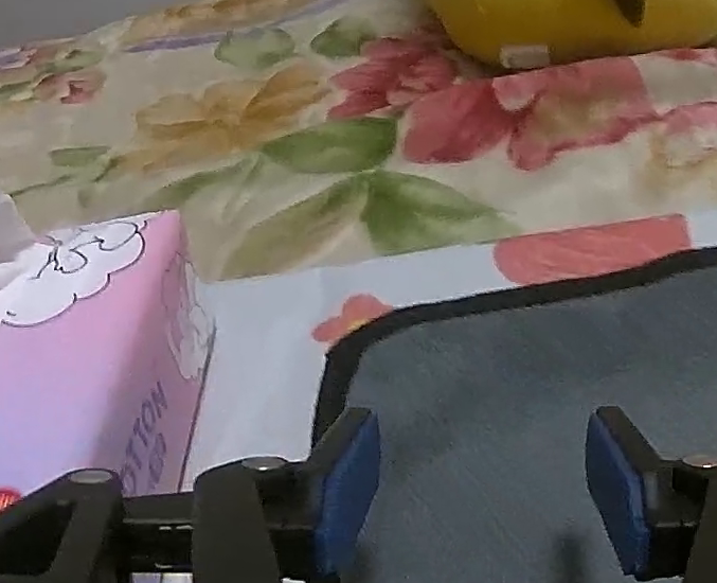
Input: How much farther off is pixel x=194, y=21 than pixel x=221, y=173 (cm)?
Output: 25.4 cm
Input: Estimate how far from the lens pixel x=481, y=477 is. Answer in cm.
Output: 19.9 cm
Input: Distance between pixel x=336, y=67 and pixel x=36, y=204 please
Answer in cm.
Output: 23.5 cm
